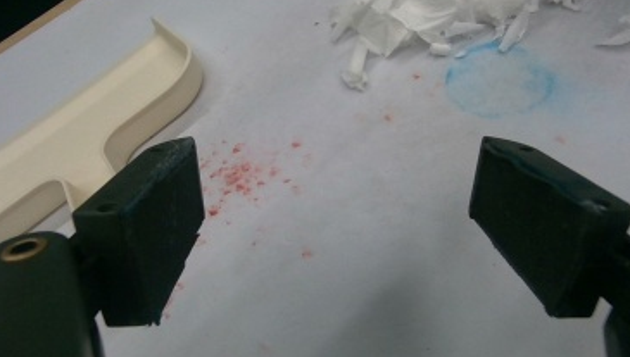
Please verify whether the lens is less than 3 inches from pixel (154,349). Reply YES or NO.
NO
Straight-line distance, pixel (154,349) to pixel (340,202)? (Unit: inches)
3.7 inches
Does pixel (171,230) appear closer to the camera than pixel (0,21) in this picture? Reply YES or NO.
YES
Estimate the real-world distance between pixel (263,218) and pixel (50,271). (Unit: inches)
4.1 inches
